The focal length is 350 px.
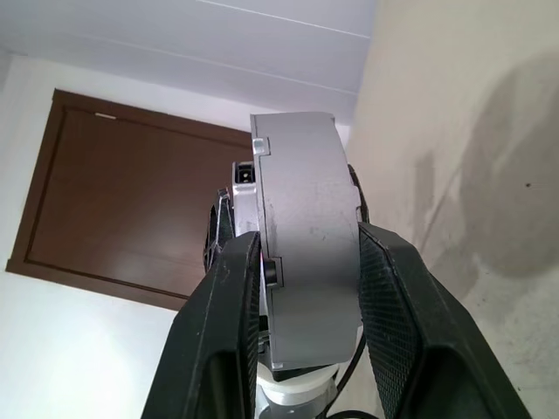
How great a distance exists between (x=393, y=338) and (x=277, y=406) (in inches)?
8.51

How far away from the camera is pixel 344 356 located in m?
0.110

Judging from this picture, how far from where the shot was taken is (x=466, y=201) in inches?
8.03

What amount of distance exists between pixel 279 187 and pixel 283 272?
24 millimetres

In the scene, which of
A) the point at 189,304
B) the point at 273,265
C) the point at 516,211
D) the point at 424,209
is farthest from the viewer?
the point at 424,209

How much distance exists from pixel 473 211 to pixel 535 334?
7.7 centimetres

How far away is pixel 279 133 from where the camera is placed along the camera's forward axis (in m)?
0.112

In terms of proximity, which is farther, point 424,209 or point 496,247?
point 424,209

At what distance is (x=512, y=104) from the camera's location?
0.180 metres

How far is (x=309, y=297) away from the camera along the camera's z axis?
3.74 inches

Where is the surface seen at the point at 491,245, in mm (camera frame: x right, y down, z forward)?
(110, 18, 174)

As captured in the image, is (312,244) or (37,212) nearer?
(312,244)

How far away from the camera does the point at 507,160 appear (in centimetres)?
17.5

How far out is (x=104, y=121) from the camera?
124.8 centimetres

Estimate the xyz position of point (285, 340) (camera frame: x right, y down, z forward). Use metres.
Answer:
(0.003, 0.039, 0.102)

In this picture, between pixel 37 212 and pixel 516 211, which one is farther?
pixel 37 212

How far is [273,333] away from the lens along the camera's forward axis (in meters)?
0.100

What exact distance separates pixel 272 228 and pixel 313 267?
0.050 feet

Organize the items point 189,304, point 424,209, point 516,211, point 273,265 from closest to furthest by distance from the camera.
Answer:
point 189,304 → point 273,265 → point 516,211 → point 424,209

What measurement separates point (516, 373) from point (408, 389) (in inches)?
4.43

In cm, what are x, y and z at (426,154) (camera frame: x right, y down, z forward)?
(12.1, -4.4, 27.5)

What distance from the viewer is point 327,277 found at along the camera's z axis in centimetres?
9.3

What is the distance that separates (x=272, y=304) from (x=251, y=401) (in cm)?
2.9
